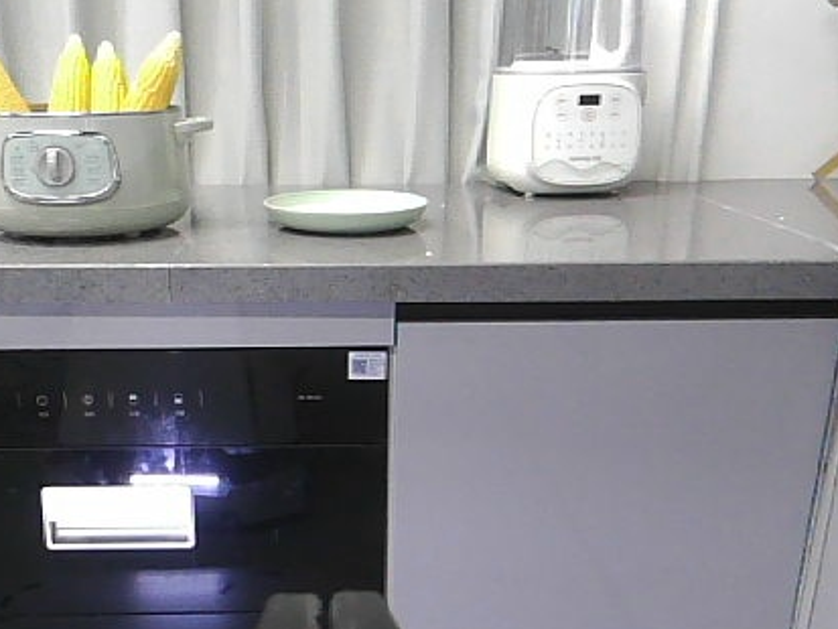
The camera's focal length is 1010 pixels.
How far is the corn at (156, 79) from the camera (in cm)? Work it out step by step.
Actual span ≈ 9.5 cm
Endpoints: (143, 111), (177, 32)
Span in the image = √((177 - 143)² + (111 - 32)²) = 86 px
Distance = focal length · actual span / span in the image = 1010 · 9.5 / 86 = 111.6 cm
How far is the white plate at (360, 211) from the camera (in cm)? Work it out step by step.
Actual span ≈ 17.7 cm
Endpoints: (268, 211), (423, 211)
Span in the image = 423 - 268 = 155 px
Distance = focal length · actual span / span in the image = 1010 · 17.7 / 155 = 115.3 cm
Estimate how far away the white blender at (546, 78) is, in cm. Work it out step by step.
Actual span ≈ 19.9 cm
Endpoints: (494, 78), (642, 78)
Span in the image = 642 - 494 = 148 px
Distance = focal length · actual span / span in the image = 1010 · 19.9 / 148 = 135.8 cm
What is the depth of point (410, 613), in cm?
115.3
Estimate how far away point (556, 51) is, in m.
1.49
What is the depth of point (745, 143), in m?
1.59
